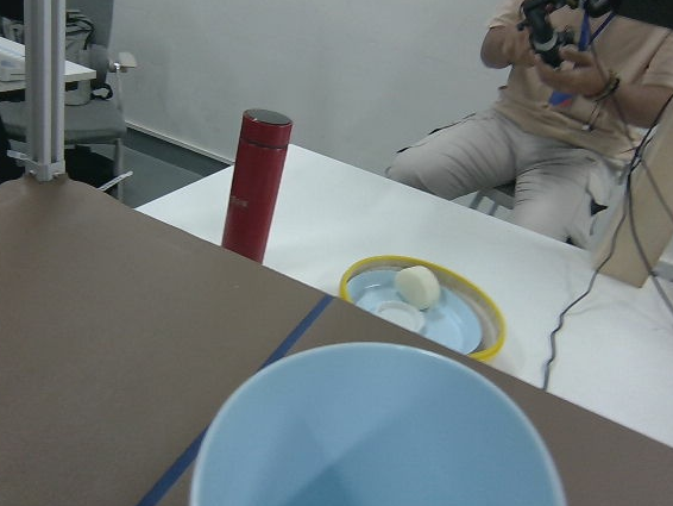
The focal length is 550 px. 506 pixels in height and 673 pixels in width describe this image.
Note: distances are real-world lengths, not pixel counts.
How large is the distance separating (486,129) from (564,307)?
0.626 m

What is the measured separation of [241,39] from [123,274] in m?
2.165

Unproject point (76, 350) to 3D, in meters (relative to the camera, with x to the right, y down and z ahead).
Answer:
(-0.218, 0.082, 0.460)

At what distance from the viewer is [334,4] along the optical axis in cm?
228.7

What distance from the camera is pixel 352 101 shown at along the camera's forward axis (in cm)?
242.7

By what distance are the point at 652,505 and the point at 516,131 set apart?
3.649 feet

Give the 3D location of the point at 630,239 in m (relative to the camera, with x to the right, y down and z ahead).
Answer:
(0.551, -0.025, 1.044)

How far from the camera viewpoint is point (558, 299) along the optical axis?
1046mm

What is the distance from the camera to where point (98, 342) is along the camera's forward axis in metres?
0.475

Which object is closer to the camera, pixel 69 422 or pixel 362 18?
pixel 69 422

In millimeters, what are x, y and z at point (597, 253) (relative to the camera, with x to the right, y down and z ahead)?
(511, 0, 1092)

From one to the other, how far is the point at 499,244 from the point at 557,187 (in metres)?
0.302

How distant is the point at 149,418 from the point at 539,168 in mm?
1252

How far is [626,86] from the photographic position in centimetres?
129.3

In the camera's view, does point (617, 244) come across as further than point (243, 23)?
No

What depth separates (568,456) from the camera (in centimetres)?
51.5

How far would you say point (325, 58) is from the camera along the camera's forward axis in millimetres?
2391

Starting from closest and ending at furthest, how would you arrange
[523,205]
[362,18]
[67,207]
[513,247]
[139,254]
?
[139,254]
[67,207]
[513,247]
[523,205]
[362,18]

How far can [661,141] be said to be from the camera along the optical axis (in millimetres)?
972

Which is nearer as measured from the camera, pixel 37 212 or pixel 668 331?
pixel 37 212

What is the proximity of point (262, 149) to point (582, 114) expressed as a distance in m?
1.006

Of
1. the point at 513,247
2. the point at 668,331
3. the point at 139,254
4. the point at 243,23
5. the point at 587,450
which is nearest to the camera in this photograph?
the point at 587,450

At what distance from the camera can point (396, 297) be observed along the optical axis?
2.543ft
